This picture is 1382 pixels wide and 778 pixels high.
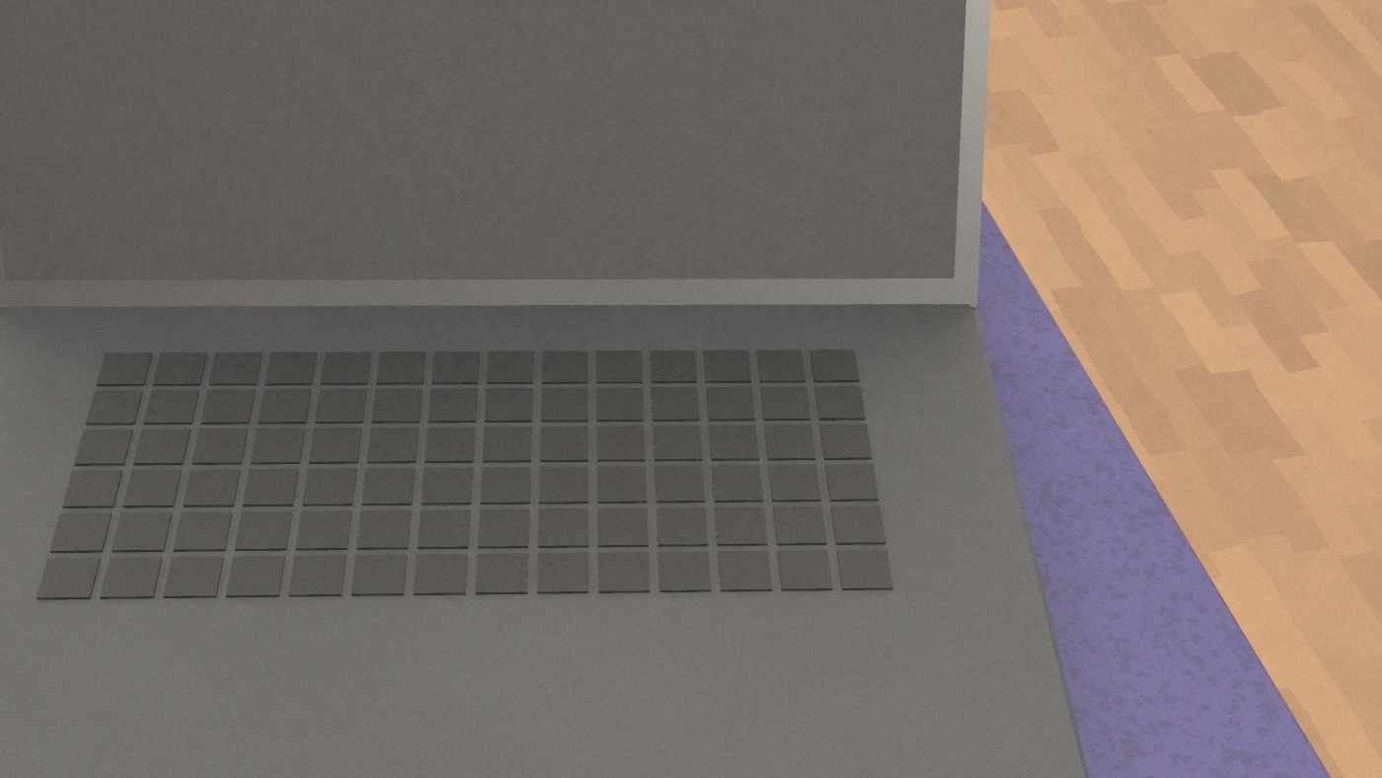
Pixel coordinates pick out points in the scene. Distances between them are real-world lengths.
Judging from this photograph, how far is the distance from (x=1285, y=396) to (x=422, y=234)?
1.506 m

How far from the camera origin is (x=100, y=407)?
0.616 meters

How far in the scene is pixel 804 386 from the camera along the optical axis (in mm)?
635

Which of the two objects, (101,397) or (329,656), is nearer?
(329,656)

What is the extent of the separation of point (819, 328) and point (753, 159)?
2.57 inches

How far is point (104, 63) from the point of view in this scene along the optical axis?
634 millimetres

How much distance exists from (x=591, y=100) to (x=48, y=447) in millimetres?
219

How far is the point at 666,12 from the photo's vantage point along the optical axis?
2.101 feet

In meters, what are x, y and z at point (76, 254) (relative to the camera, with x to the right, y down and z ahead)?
(-0.219, -0.048, 0.649)

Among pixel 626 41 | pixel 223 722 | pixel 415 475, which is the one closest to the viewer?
pixel 223 722

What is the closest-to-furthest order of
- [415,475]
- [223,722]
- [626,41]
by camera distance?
[223,722]
[415,475]
[626,41]

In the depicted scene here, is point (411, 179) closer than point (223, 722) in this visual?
No

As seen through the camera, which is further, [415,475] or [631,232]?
[631,232]

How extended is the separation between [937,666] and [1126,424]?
4.694 ft

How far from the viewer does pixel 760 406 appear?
62.9 cm

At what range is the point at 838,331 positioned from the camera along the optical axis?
0.659m

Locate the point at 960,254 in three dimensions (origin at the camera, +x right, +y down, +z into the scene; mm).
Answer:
(99, -49, 668)

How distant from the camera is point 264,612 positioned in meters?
0.555

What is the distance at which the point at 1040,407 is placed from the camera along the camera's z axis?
651 mm

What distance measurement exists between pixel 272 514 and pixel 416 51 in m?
0.172

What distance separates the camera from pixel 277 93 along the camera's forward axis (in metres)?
0.640

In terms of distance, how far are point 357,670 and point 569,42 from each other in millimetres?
235

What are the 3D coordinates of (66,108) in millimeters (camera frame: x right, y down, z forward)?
(-218, -98, 637)
